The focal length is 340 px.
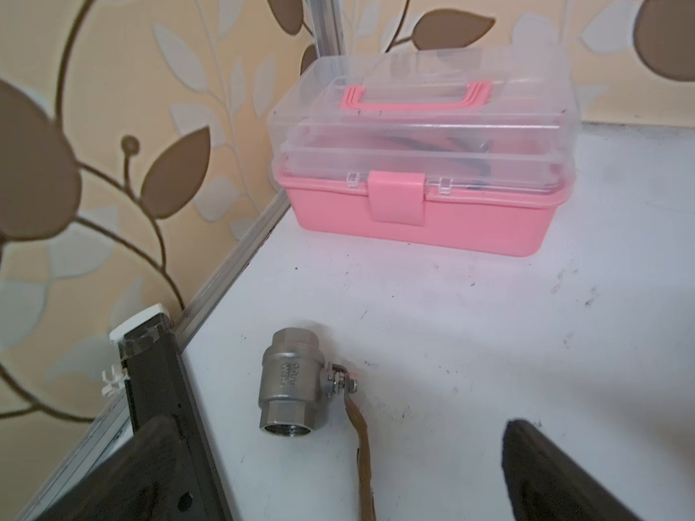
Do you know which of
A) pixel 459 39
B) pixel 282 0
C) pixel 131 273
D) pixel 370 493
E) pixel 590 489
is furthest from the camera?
pixel 459 39

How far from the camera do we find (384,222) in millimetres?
325

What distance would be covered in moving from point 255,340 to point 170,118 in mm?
209

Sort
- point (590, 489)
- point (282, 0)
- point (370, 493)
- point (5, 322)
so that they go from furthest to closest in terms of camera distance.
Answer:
point (282, 0), point (5, 322), point (370, 493), point (590, 489)

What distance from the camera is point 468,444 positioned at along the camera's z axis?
22.5 centimetres

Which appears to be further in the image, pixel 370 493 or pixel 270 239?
pixel 270 239

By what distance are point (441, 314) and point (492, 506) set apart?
0.125m

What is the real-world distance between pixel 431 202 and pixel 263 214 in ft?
0.738

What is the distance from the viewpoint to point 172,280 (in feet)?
1.125

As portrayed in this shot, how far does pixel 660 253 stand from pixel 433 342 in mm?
211

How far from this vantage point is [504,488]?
0.684 feet

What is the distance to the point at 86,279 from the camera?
10.74 inches

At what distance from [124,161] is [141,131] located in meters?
0.029

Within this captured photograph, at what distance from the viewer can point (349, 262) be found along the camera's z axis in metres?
0.338

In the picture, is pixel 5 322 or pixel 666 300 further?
pixel 666 300

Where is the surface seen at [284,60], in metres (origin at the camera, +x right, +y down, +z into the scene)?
(-0.084, -0.248, 0.430)

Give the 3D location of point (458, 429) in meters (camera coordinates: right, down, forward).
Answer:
(0.075, 0.107, 0.232)

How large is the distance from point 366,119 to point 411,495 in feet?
0.832

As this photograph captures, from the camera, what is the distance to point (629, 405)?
22.5cm

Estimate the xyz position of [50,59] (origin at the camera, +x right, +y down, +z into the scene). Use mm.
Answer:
(-201, -127, 217)

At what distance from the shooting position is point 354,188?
0.299 meters

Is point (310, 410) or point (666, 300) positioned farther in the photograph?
point (666, 300)

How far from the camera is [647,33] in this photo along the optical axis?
0.369 m
